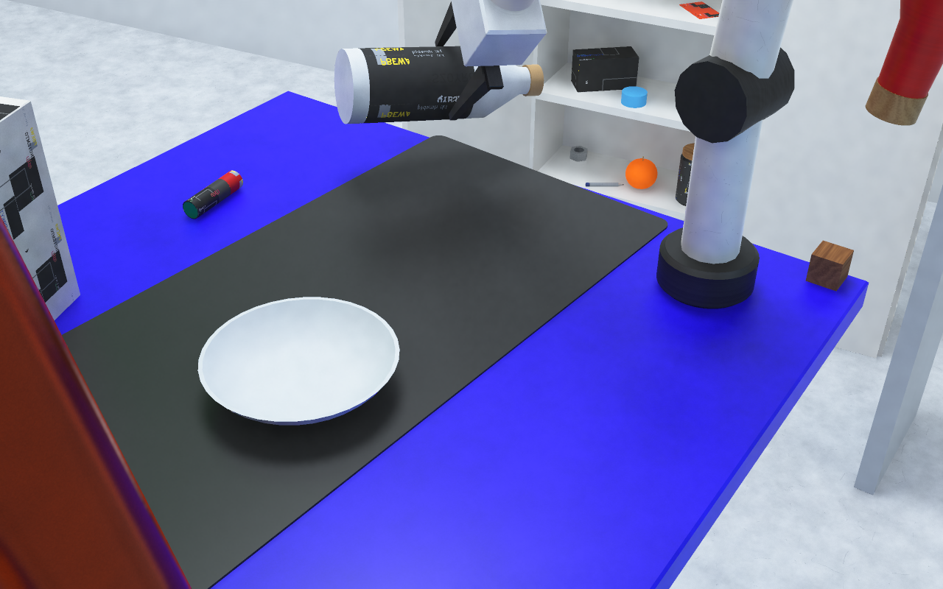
Assess if the point at column 248, row 406 is at a larger distance from the camera than the block at column 829, row 265.
A: Yes
B: No
B: No
Looking at this photo, what's the depth of the bottle at column 418, row 84?
A: 3.458 m
B: 6.568 m
C: 0.958 m
D: 1.820 m
C: 0.958 m
What's the length of the vector from the bottle at column 418, row 84 to the block at column 829, row 265?
A: 0.389 m
B: 1.566 m
C: 3.140 m
D: 0.781 m
A: 0.389 m
Depth estimate for the bowl at column 298, row 360, please.
A: 7.550 m
B: 0.786 m
C: 1.671 m
D: 3.552 m
B: 0.786 m
Give me the range from the camera to the point at column 309, row 361.
A: 1.162 m
B: 0.785 m
C: 0.530 m
D: 1.720 m
B: 0.785 m
I'd like the distance from the camera to the battery at column 212, row 194.
A: 6.853 m
B: 1.858 m
C: 3.568 m
D: 0.967 m
D: 0.967 m
